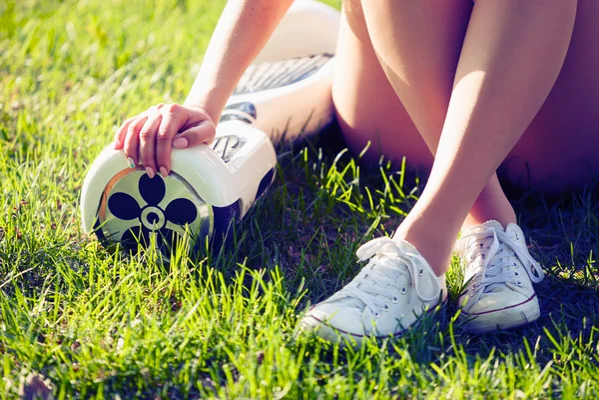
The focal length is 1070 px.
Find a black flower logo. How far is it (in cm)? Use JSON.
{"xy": [151, 214], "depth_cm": 142.7}
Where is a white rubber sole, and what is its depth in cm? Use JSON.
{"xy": [503, 317], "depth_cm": 132.5}
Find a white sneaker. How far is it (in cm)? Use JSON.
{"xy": [379, 295], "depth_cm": 130.6}
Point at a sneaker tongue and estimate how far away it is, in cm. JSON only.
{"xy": [497, 285], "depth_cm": 136.1}
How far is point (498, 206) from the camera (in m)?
1.46
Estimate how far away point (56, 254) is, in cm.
143.4
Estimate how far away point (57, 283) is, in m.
1.38
